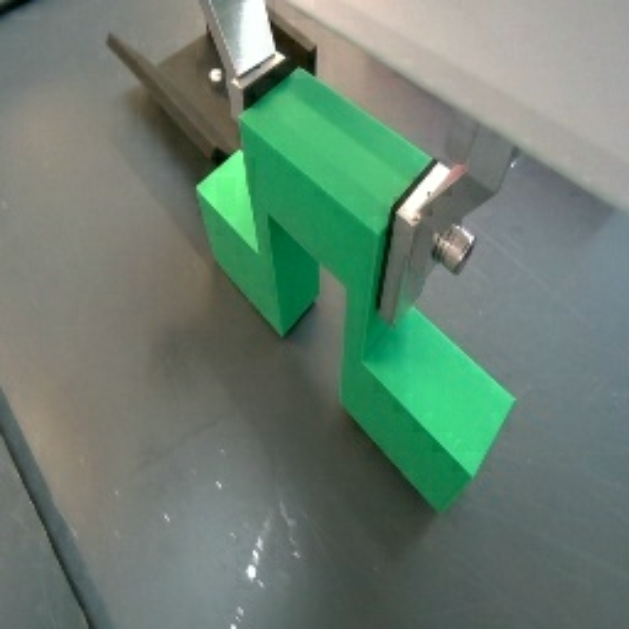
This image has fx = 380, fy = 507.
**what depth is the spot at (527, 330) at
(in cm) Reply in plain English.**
The distance between the camera and the spot at (527, 330) comes out to 21.7 centimetres.

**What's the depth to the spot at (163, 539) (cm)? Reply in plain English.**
Seen from the camera, the spot at (163, 539) lies at a depth of 17.3 centimetres.

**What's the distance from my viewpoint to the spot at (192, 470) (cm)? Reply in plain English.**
The depth at the spot at (192, 470) is 18.5 centimetres.

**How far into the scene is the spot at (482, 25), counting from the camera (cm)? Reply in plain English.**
The distance between the lens and the spot at (482, 25) is 6.4 centimetres.

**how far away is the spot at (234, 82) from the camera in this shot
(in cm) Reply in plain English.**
The distance between the lens and the spot at (234, 82) is 13.4 centimetres.

